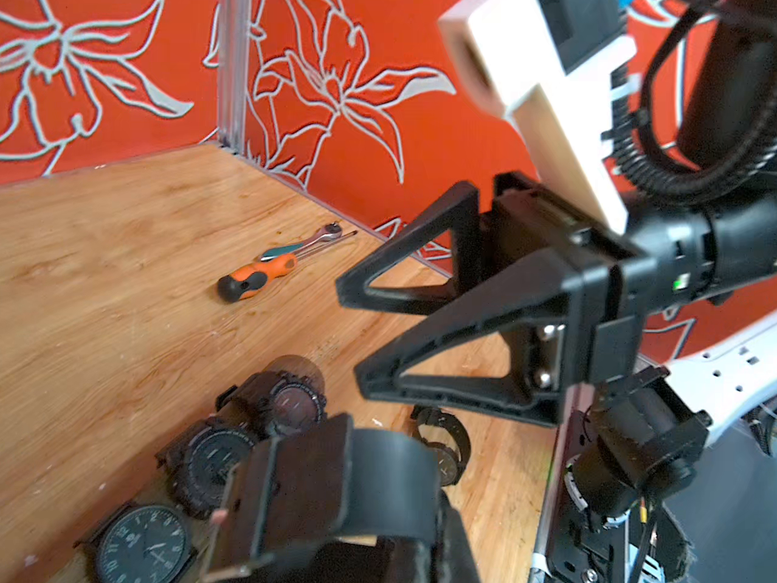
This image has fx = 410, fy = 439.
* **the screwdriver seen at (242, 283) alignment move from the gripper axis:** 8 inches to the left and 4 inches down
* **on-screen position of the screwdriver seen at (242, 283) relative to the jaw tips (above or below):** above
